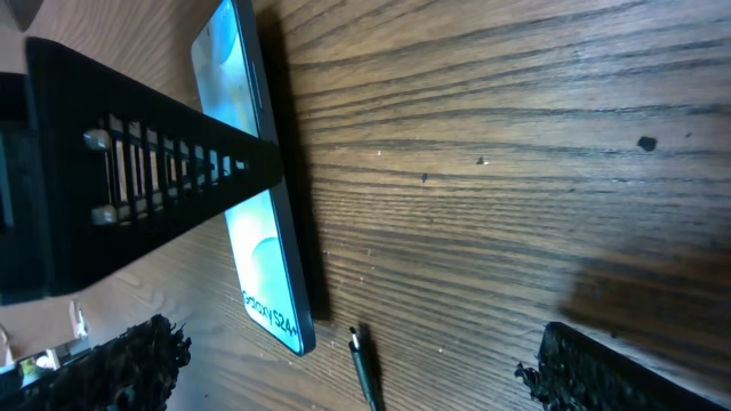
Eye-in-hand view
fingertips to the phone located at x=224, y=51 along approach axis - 0.100 meters.
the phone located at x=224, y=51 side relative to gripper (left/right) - Left.
